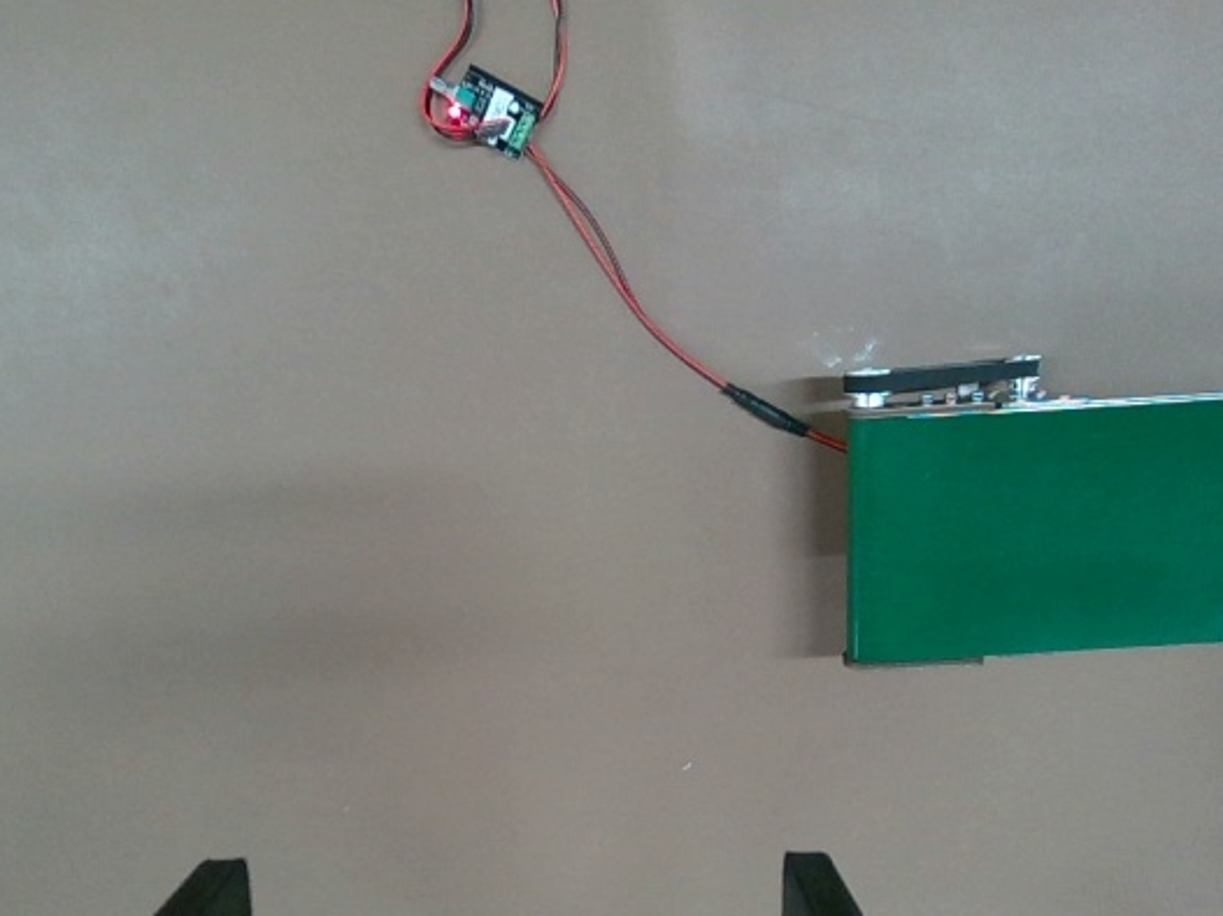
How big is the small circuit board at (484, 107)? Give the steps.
Physical size ≈ 5.2 cm
Endpoints: (455, 91), (532, 134)
Apparent size = √((532 − 455)² + (134 − 91)²) = 88 px
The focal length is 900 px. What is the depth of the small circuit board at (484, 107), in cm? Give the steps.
Distance from the camera = focal length × physical size ÷ apparent size = 900 × 5.2 ÷ 88 = 53.2 cm
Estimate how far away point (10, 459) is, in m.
0.595
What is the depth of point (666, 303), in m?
0.561
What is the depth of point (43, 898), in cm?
68.2
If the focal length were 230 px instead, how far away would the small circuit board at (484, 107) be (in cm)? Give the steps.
Distance from the camera = focal length × physical size ÷ apparent size = 230 × 5.2 ÷ 88 = 13.6 cm
